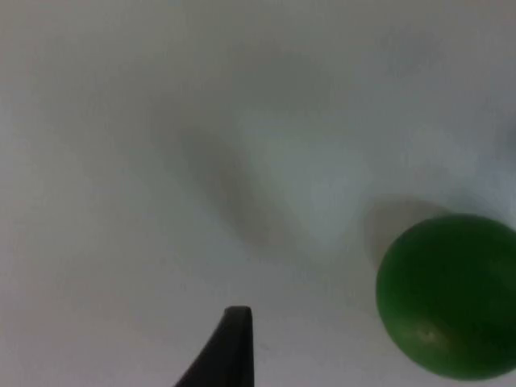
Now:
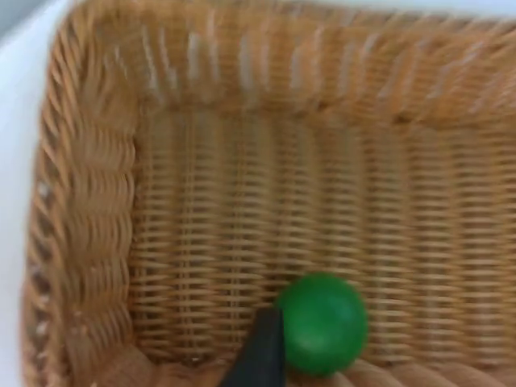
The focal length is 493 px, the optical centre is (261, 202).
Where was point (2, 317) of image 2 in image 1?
out of view
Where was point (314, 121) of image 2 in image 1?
out of view
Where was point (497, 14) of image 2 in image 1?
out of view
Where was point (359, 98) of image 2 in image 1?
out of view
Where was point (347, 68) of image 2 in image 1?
out of view
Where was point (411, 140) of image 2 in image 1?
out of view
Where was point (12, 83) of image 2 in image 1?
out of view
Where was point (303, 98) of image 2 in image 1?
out of view
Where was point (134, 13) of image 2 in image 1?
out of view
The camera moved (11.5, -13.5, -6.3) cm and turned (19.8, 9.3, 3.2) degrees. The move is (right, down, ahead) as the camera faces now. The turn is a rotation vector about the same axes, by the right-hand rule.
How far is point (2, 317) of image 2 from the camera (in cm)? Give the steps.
In image 1: out of view, so can't triangulate
Estimated depth ≈ 24.1 cm
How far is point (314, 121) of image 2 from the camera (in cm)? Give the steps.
In image 1: out of view, so can't triangulate
Estimated depth ≈ 25.9 cm
